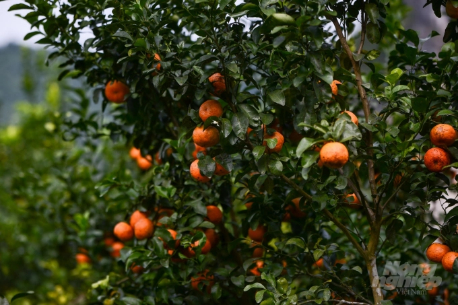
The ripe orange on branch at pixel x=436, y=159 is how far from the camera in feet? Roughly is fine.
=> 5 feet
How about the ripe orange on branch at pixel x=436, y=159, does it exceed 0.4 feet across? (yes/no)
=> No
